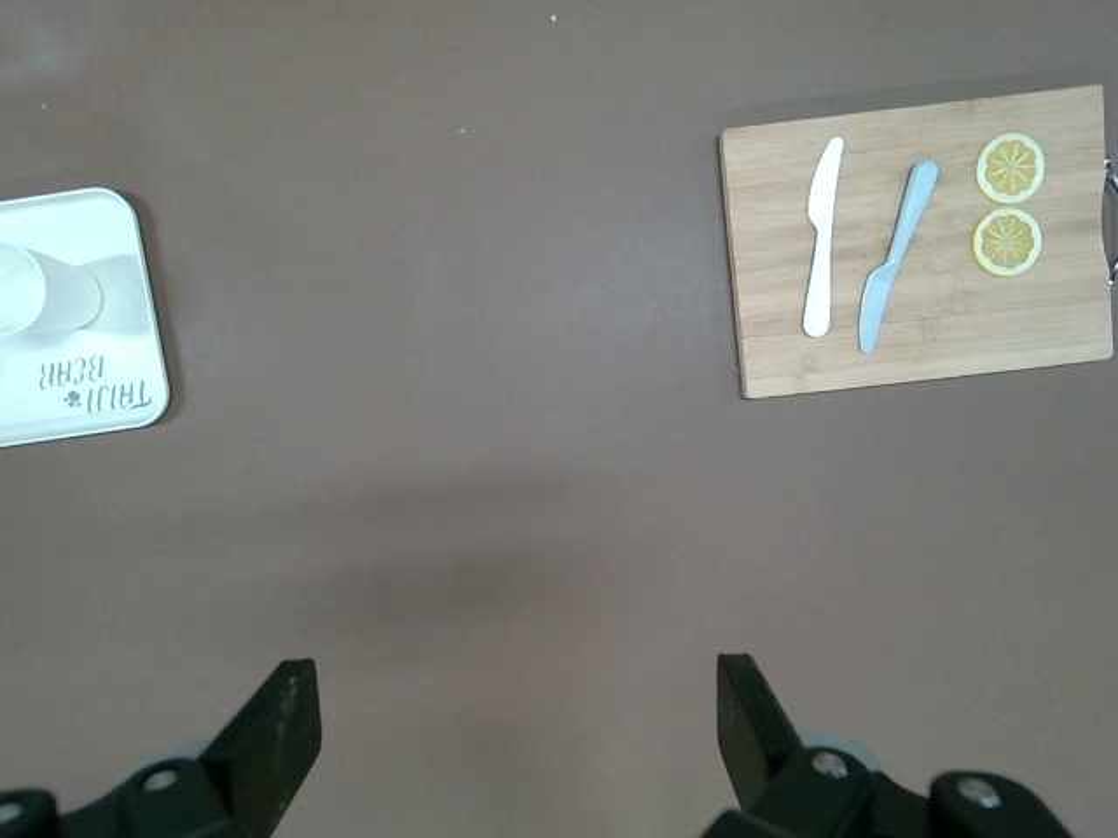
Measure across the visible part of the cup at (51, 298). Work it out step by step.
True size ≈ 6.4 cm
Opposite edges: (51, 257), (51, 330)
Size in the image = 330 - 257 = 73 px
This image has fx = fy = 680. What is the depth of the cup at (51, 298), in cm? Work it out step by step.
Depth = focal length * true size / size in the image = 680 * 6.4 / 73 = 59.6 cm
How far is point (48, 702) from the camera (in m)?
0.660
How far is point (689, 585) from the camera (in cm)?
63.7
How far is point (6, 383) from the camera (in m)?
0.633
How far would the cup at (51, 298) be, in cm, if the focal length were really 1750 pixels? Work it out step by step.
Depth = focal length * true size / size in the image = 1750 * 6.4 / 73 = 153.4 cm
